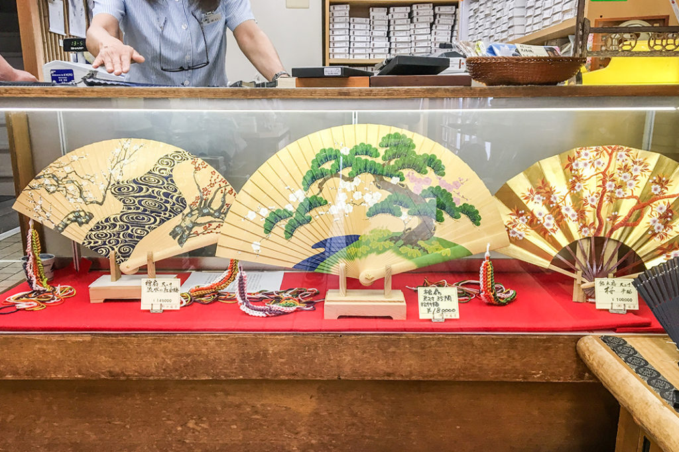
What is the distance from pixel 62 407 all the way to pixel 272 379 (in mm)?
650

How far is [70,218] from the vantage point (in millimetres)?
1548

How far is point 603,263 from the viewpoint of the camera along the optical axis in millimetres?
1551

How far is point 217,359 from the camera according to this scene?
136 centimetres

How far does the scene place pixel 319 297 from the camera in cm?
158

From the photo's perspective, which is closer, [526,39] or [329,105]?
[329,105]

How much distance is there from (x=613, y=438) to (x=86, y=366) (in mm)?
1566

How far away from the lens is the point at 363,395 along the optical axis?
1.46 m

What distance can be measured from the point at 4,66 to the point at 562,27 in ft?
8.77

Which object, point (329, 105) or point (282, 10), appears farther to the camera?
point (282, 10)

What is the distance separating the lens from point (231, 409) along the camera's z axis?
1.47 meters

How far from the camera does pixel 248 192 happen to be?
1452 mm

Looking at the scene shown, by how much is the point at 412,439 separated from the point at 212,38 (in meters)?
1.96

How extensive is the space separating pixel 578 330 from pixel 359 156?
0.79 metres

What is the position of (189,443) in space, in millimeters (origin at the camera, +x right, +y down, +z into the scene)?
(-455, 658, 1485)

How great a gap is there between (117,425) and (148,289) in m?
0.42

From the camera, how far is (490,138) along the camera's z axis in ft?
5.52

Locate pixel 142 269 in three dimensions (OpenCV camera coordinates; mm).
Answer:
(-709, 155, 1770)

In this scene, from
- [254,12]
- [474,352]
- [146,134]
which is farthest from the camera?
[254,12]

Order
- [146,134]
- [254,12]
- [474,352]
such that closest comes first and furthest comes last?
1. [474,352]
2. [146,134]
3. [254,12]

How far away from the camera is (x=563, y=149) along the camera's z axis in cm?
174

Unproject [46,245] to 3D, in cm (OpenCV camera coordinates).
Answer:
(-111, 8, 187)

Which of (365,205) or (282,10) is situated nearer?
(365,205)
